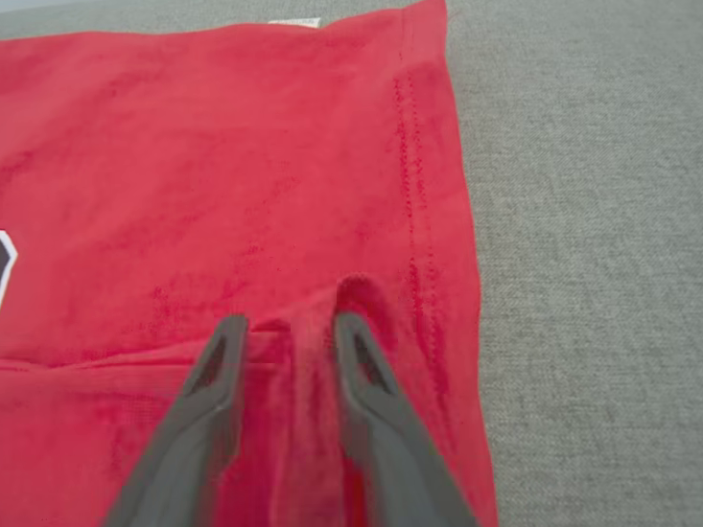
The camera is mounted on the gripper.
Hey, which is nearer the camera, the spot at column 541, row 524 or the spot at column 57, row 240? spot at column 541, row 524
The spot at column 356, row 252 vs the spot at column 583, row 82: is the first one nearer the camera? Reply YES or NO. YES
Who is nearer to the camera, the spot at column 570, row 331 or the spot at column 11, row 200? spot at column 570, row 331
Estimate the distance from the camera to the spot at column 531, row 179. (in centimetres) A rough figure will do. Number only. 17
How far is the spot at column 57, row 240 to the spot at column 570, row 331? (in centimetres) A rough figure will do. Number only. 17
